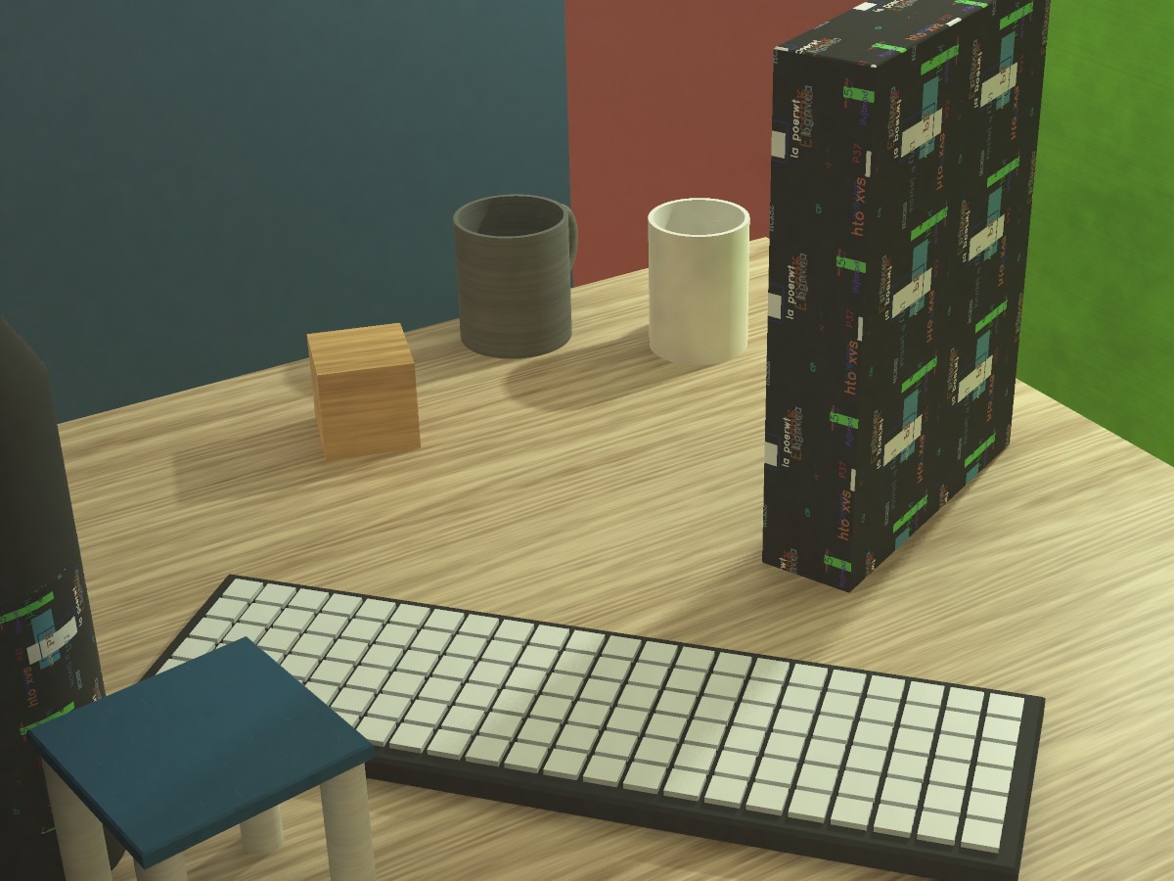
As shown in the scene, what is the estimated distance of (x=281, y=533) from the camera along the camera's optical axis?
110.5 cm

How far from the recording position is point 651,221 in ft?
4.13

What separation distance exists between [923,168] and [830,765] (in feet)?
0.99

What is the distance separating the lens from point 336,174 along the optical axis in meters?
1.62

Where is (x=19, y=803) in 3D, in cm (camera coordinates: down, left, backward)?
(15.2, 23.7, -80.7)

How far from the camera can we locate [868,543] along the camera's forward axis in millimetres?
1038

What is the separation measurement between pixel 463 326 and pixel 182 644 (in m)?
0.39

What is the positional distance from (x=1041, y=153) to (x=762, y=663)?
770 millimetres

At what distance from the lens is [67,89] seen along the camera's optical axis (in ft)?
4.84

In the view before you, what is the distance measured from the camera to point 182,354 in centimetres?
161.8

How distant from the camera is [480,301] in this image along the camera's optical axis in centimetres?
128.0

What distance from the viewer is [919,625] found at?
1008mm

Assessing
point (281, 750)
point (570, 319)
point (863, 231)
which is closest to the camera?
point (281, 750)

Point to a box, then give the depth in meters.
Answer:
[894,269], 0.972 meters

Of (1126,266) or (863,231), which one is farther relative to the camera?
(1126,266)

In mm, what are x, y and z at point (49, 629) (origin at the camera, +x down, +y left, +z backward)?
(77, 219, -785)

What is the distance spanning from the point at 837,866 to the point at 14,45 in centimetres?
93.4

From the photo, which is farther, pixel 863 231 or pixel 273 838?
pixel 863 231

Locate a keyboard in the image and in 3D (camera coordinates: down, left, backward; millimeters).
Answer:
[654,728], at (136, -32, -909)
